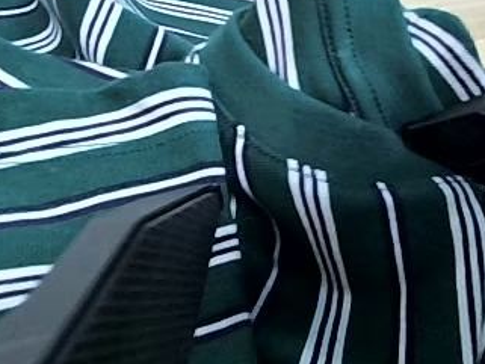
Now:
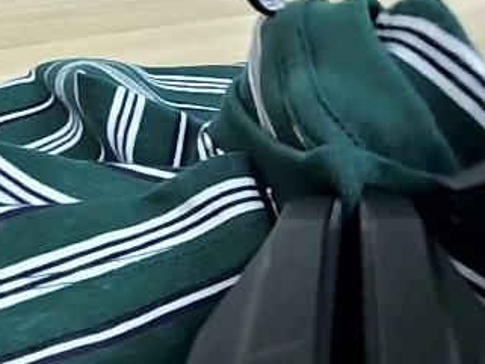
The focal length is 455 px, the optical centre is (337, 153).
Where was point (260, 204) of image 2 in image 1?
[212, 116]
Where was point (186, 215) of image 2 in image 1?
[137, 114]
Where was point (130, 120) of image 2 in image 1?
[104, 27]
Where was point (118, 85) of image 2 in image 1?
out of view
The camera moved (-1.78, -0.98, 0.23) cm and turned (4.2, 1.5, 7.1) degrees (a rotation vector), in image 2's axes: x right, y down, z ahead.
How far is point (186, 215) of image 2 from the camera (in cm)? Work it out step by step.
Match in image 1: (137, 114)
Lens distortion: small
Without the rotation = (137, 114) rotated by (-4.2, -1.5, -7.1) degrees = (122, 173)
Parallax in x = 122 - 186 = -64 px
Pixels from centre = 122 - 337 = -215 px
Depth = (focal length * move right - pixels from centre * move ahead) / parallax = (455 * (-1.78) - (-215) * 0.23) / (-64) = (-809.9 - (-49.45)) / (-64) = -760.45 / (-64) = 11.9 cm
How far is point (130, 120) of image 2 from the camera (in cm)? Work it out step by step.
Match in image 1: (104, 27)
Lens distortion: small
Without the rotation = (104, 27) rotated by (-4.2, -1.5, -7.1) degrees = (81, 91)
Parallax in x = 81 - 130 = -49 px
Pixels from centre = 81 - 337 = -256 px
Depth = (focal length * move right - pixels from centre * move ahead) / parallax = (455 * (-1.78) - (-256) * 0.23) / (-49) = (-809.9 - (-58.88)) / (-49) = -751.02 / (-49) = 15.3 cm
